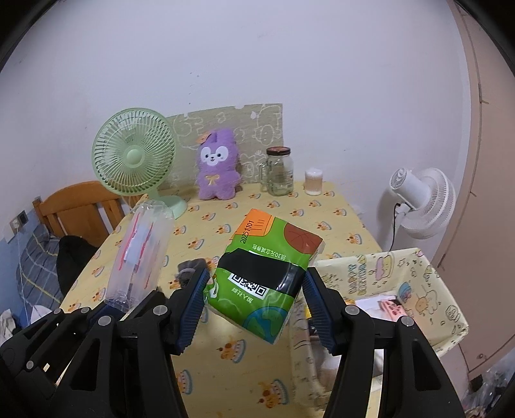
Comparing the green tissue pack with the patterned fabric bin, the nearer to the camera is the green tissue pack.
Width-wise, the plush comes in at 0.125 meters.
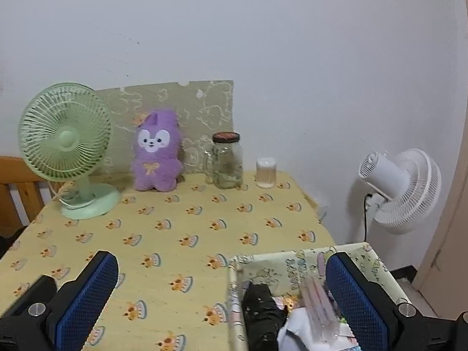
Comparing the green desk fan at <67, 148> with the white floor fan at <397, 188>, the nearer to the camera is the green desk fan.
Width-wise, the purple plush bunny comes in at 0.129 meters.
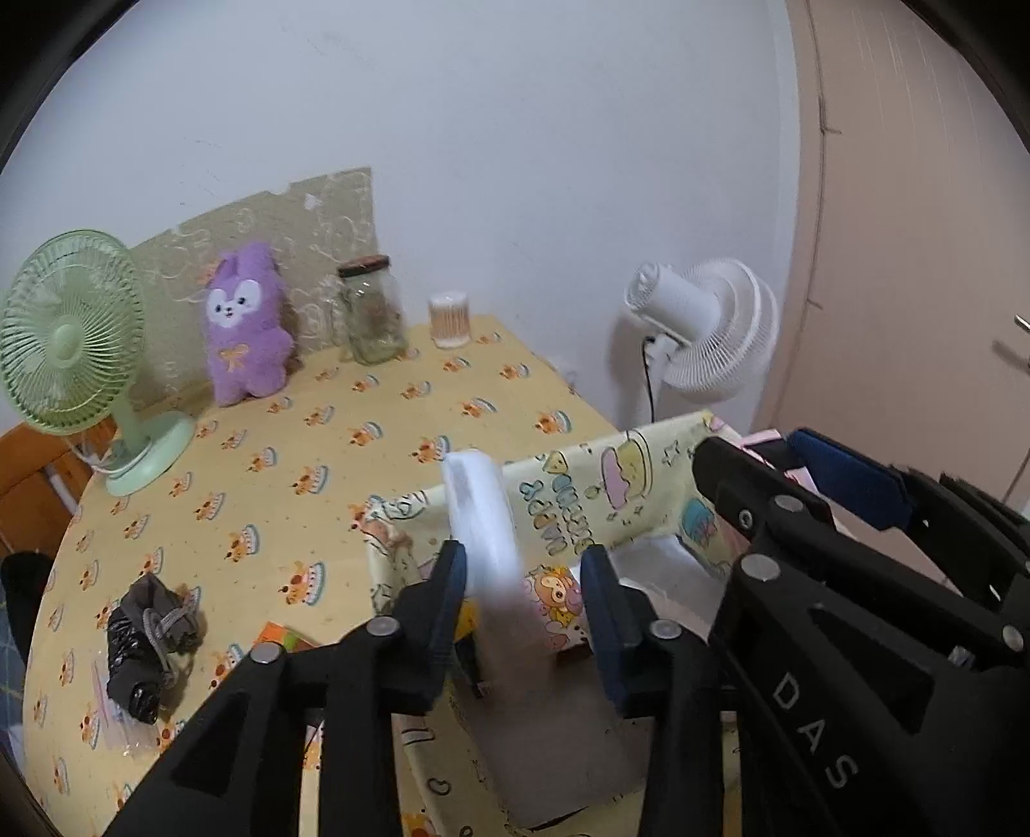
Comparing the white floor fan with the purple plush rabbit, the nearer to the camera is the purple plush rabbit.
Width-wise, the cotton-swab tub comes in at 0.056 meters.
